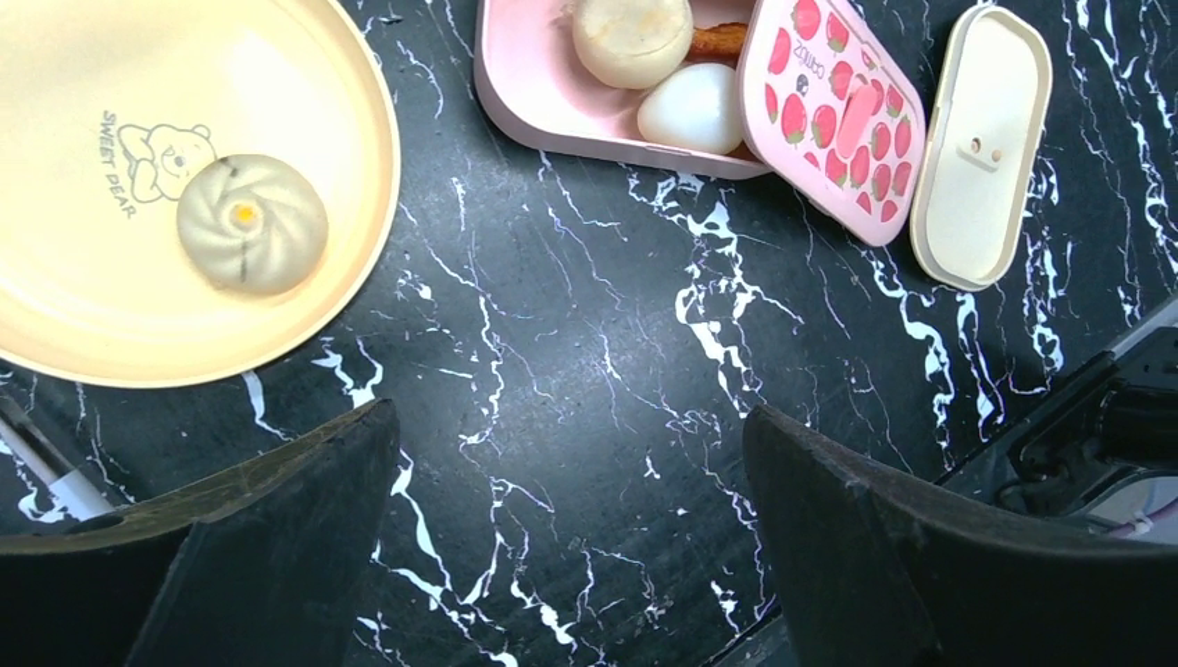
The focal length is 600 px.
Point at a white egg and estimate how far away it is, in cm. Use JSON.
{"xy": [689, 111], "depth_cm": 28.8}
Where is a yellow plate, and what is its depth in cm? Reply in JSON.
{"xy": [153, 84], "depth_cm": 25.9}
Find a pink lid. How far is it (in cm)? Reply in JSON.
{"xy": [828, 93], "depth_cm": 31.5}
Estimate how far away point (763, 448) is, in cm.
13.3
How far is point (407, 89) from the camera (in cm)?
29.7
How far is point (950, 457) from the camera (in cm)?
42.9
